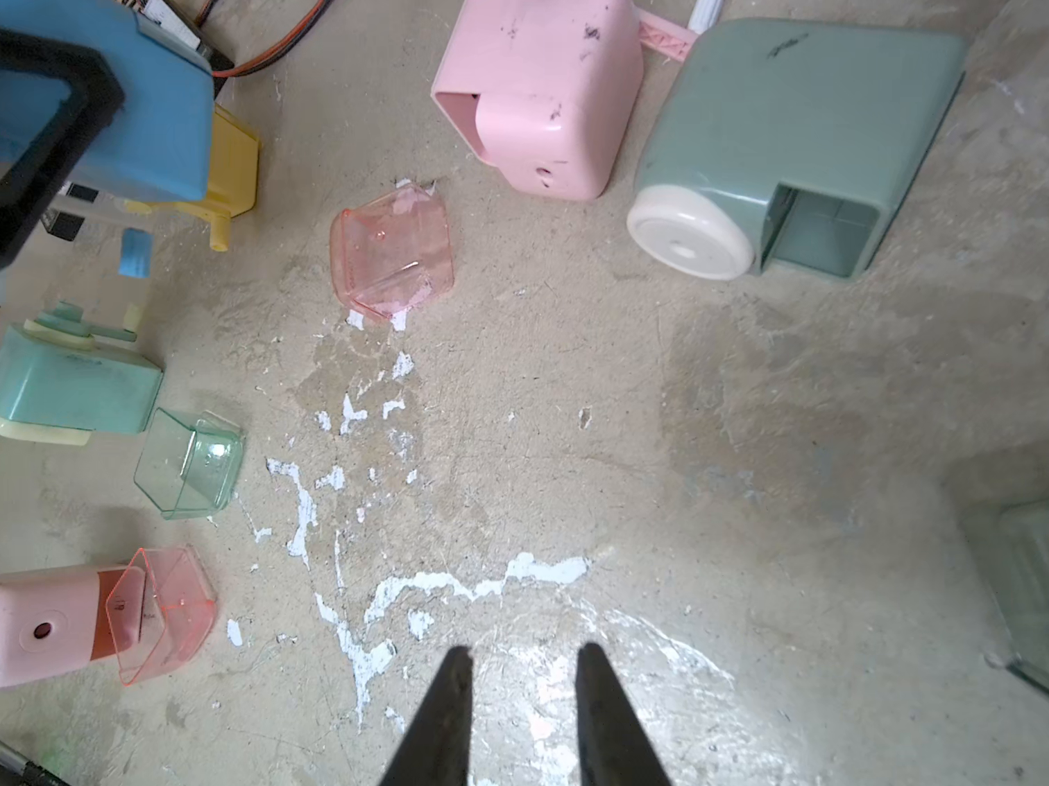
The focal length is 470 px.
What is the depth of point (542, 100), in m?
0.18
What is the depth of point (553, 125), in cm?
18.2
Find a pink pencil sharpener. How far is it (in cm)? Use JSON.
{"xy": [538, 79], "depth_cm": 18.5}
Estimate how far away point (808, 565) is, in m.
0.17
